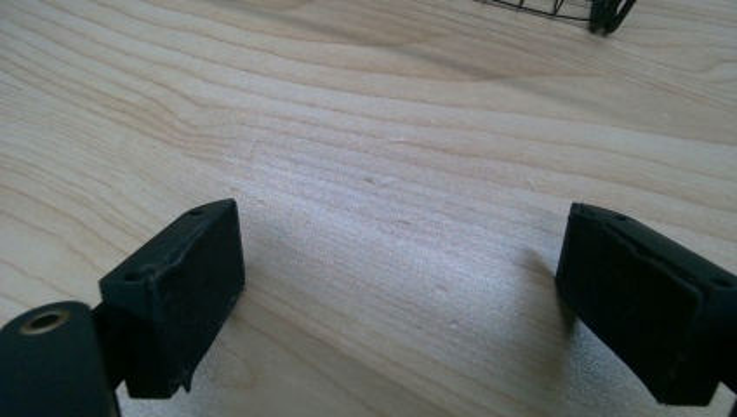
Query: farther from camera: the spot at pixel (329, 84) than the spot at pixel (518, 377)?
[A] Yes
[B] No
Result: A
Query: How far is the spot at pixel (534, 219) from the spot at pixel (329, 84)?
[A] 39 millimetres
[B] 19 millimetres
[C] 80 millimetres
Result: C
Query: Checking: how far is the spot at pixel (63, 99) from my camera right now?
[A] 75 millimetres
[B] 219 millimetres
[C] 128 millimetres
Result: C
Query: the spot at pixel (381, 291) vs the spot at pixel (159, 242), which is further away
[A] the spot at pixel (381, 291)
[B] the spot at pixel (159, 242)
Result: A
